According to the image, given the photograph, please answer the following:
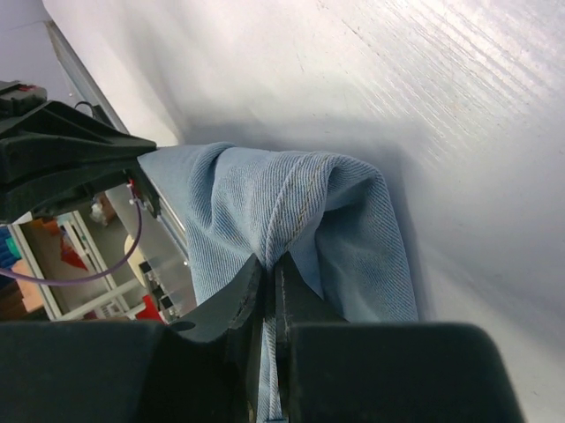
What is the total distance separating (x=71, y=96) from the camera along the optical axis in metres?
0.741

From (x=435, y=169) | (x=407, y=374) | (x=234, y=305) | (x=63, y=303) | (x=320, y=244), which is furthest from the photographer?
(x=63, y=303)

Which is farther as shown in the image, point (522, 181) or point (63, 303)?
point (63, 303)

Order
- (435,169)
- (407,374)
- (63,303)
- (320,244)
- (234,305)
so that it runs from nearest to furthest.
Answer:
(407,374), (234,305), (435,169), (320,244), (63,303)

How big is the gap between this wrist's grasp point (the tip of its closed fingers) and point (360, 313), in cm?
5.3

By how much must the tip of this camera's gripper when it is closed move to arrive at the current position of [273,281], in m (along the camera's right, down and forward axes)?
(0.002, 0.004, -0.030)

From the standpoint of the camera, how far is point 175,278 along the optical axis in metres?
0.701

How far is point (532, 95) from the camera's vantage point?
0.282 feet

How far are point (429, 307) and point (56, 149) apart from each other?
0.235m

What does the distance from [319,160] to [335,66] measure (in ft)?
0.123

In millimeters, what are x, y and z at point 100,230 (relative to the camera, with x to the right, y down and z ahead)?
(-1370, 127, 2617)

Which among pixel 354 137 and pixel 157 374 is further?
pixel 354 137

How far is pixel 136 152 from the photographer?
269 mm

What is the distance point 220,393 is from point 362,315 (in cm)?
11.9

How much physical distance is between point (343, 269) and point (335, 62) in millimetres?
89

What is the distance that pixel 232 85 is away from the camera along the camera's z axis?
196mm

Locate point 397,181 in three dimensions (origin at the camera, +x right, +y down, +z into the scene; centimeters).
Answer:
(4.4, -1.2, 13.3)

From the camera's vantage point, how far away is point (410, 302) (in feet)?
0.481

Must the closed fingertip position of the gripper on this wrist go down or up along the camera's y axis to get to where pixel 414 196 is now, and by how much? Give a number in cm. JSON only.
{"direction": "up", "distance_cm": 2.5}

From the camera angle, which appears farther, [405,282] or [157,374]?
[405,282]

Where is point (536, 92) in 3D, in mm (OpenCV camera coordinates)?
(63, -30, 85)

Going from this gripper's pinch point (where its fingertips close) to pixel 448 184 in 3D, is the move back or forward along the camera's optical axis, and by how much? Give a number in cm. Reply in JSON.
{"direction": "back", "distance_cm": 3.3}

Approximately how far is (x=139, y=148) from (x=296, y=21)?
0.178 m

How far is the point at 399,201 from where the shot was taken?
13.6cm

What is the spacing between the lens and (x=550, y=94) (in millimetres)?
83

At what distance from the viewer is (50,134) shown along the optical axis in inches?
8.74

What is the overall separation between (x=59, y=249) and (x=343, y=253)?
293.0 cm
